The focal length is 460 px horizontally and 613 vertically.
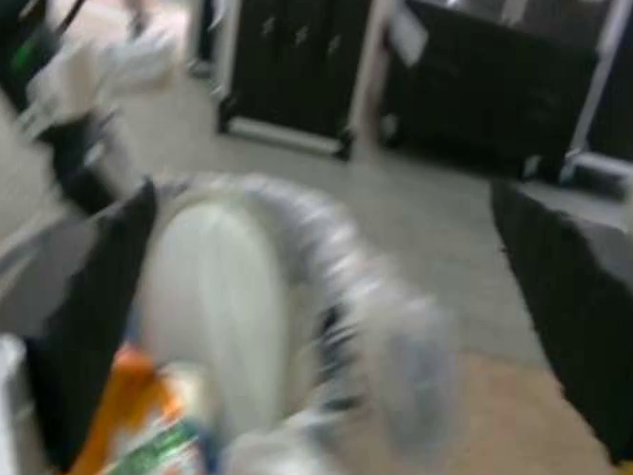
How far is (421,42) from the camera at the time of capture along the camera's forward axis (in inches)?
69.47

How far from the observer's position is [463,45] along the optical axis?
1816 millimetres

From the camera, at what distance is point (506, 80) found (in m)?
1.908

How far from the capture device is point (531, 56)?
1901 millimetres

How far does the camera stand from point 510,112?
1.967 metres

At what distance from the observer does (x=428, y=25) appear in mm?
1769
